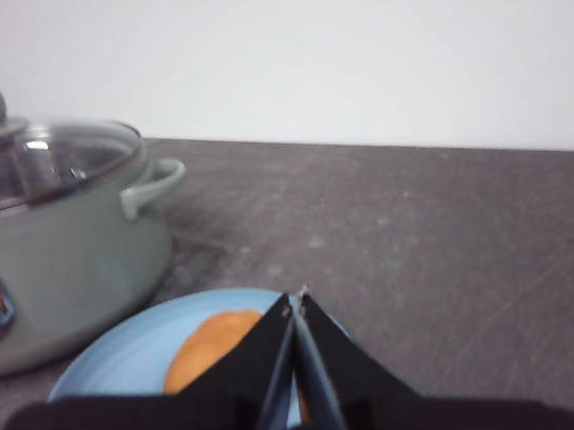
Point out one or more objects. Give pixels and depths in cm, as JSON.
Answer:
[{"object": "plate", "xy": [131, 357], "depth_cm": 35.0}, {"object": "potato", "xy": [215, 345], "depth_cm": 28.1}]

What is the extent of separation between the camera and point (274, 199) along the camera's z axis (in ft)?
2.033

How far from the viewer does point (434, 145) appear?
30.08 inches

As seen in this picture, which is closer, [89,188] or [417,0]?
[89,188]

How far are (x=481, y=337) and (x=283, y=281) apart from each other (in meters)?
0.178

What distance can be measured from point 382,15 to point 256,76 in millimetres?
231

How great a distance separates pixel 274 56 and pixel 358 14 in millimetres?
154

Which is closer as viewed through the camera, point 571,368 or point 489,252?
point 571,368

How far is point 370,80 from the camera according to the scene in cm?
75.2

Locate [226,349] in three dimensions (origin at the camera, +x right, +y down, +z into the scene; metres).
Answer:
(-0.036, 0.079, 0.277)

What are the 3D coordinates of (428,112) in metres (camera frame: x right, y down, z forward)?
(0.226, -0.163, 0.745)

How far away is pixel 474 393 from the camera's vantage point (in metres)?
0.308

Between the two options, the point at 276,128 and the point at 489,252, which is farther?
the point at 276,128

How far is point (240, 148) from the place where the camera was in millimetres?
836

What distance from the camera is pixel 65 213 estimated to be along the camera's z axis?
322 millimetres

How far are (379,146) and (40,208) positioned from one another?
579mm

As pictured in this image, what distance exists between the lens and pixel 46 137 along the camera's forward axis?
473 millimetres

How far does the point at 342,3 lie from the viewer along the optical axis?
0.714 m
